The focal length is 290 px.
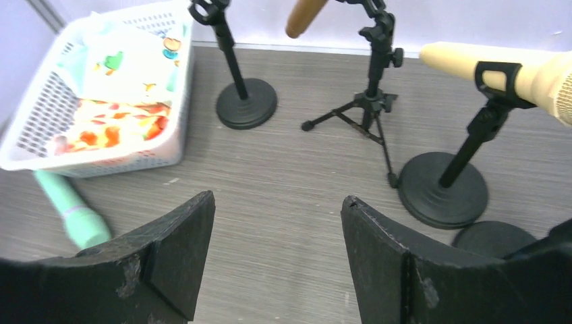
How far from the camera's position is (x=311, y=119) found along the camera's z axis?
1.611ft

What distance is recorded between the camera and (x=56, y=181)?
0.457m

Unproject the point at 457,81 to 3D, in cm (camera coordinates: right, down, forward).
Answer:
(29.7, -14.3, 49.1)

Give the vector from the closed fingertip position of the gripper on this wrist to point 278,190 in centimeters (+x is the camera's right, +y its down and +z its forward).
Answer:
(-0.2, 1.8, 28.2)

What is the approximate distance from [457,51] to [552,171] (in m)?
0.253

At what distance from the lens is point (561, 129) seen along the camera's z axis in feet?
1.373

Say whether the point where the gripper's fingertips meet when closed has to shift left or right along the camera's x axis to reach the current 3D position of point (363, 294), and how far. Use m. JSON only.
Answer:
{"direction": "right", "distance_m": 0.034}

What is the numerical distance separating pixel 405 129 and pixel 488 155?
0.387ft

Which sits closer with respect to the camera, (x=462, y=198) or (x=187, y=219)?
(x=187, y=219)

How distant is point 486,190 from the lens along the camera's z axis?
37.2 cm

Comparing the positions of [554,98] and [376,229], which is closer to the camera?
[376,229]

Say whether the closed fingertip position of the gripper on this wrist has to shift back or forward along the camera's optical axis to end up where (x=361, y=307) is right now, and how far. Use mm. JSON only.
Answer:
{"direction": "back", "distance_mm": 36}

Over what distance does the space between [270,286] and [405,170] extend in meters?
0.238

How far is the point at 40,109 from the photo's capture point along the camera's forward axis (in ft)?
1.530

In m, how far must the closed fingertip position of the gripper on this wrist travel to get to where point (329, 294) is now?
0.249

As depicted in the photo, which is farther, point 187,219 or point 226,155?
point 226,155

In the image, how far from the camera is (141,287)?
76 millimetres

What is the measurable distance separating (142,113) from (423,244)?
51.6cm

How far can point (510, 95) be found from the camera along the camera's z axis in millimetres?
220

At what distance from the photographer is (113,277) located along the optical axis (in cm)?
6.3

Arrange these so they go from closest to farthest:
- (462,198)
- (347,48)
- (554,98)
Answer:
(554,98) → (462,198) → (347,48)

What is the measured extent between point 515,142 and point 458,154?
0.170 metres

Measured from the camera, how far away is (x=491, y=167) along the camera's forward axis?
0.403 meters

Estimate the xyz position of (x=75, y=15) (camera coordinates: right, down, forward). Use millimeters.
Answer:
(-511, -370, 714)

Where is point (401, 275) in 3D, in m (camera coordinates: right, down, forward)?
(0.031, 0.029, 0.076)

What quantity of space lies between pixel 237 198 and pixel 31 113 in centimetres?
35.2

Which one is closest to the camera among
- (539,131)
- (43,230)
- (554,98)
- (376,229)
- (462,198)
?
(376,229)
